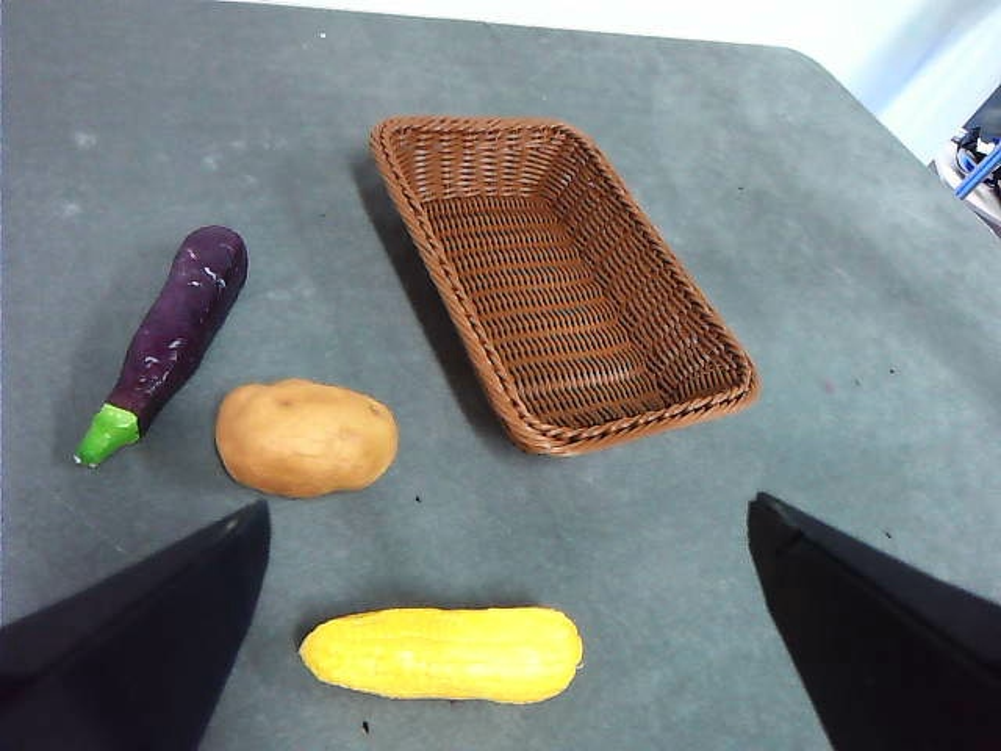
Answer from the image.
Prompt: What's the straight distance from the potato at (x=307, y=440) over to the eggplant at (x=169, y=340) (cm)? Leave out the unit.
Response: 10.1

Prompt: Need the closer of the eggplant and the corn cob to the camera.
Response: corn cob

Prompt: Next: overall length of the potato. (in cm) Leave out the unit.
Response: 9.2

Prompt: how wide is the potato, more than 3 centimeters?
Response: yes

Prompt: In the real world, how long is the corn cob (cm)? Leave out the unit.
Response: 13.6

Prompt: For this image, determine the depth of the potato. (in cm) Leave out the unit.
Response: 35.4

